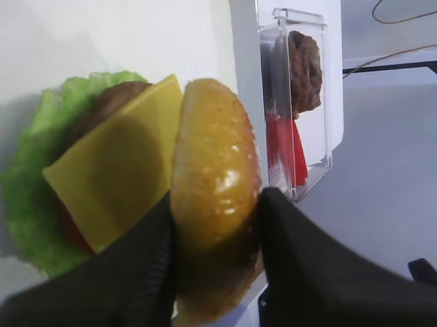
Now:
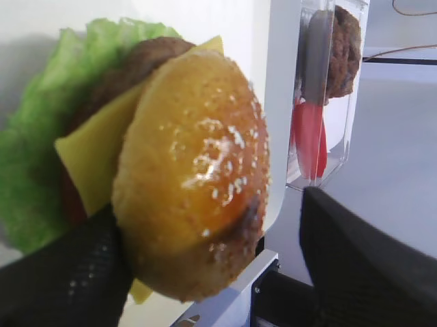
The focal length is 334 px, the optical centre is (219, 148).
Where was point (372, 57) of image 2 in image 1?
[360, 67]
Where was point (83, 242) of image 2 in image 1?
on the gripper
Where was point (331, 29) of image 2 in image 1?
[287, 53]
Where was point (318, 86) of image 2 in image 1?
[285, 103]
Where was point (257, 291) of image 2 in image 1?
[264, 304]
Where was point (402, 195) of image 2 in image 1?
[414, 197]
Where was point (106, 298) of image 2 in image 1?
on the gripper
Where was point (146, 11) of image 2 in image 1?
[116, 63]
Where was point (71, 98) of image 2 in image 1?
[56, 139]
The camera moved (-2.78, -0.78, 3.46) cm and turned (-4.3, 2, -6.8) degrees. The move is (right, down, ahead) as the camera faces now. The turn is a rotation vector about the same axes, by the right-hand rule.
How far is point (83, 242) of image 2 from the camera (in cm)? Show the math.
Same point in image 1: it moves with the camera, so can't triangulate
Estimated depth ~ 8.1 cm
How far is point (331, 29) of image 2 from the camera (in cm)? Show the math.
Same point in image 1: (287, 53)
Lens distortion: small
Without the rotation = (287, 53) rotated by (4.3, -2, 6.8) degrees = (289, 34)
Shift in x = 289 - 331 = -42 px
Pixels from centre = 289 - 219 = 70 px
Depth = (focal length * move right - pixels from centre * move ahead) / shift = (334 * (-2.78) - 70 * 3.46) / (-42) = (-928.52 - 242.2) / (-42) = -1170.72 / (-42) = 27.9 cm
